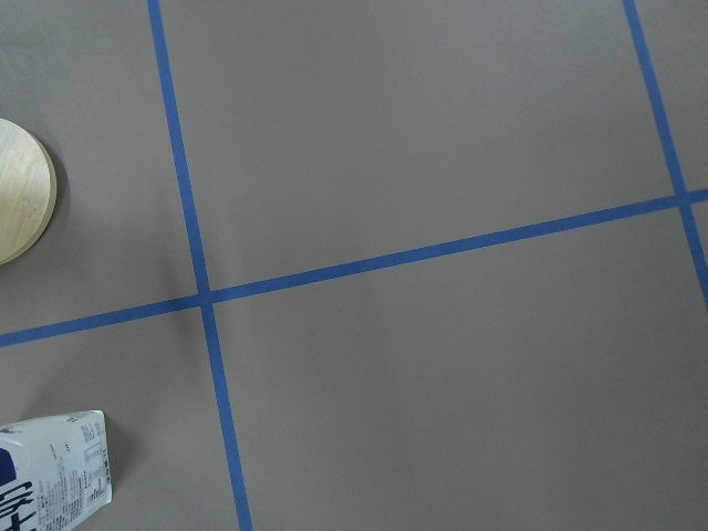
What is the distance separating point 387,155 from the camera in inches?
16.96

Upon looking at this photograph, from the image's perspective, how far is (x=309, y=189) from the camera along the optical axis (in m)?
0.430

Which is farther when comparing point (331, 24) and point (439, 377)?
point (331, 24)

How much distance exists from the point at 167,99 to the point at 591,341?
40.5 centimetres

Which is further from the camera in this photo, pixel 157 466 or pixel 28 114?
pixel 28 114

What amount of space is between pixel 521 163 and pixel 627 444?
240mm

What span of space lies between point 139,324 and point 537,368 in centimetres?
32.4

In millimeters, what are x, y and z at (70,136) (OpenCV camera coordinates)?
(-243, -113, 438)

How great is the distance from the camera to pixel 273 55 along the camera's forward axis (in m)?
0.441

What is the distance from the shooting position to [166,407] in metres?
0.415

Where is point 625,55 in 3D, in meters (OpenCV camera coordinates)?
(0.230, -0.180, 0.435)

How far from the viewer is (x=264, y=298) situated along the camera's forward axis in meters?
0.422

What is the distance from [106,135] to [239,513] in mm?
331

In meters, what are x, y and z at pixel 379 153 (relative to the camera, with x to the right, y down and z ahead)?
(0.021, -0.097, 0.431)

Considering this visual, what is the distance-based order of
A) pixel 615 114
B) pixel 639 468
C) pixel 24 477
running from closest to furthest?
pixel 24 477 → pixel 639 468 → pixel 615 114

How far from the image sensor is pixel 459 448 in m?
0.407

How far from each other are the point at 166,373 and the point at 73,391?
3.05 inches

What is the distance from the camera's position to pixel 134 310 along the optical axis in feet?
1.390

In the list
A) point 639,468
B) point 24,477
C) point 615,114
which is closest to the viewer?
point 24,477

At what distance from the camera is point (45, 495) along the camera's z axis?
328 mm

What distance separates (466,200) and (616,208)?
0.404ft

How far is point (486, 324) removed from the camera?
0.416 metres

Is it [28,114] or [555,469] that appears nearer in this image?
[555,469]
